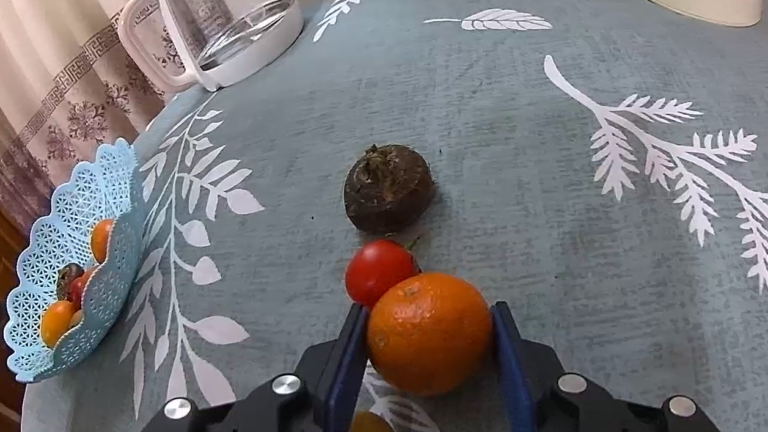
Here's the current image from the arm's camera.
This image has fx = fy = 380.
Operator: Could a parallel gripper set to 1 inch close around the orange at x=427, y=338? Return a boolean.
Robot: false
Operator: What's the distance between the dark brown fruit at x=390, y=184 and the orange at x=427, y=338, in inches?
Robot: It comes to 3.0 inches.
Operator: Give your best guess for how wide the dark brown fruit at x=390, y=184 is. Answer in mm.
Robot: About 42 millimetres, judging by the image.
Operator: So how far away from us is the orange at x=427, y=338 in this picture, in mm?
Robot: The camera is 99 millimetres from the orange at x=427, y=338.
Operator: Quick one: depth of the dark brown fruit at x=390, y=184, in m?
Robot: Somewhere near 0.158 metres.
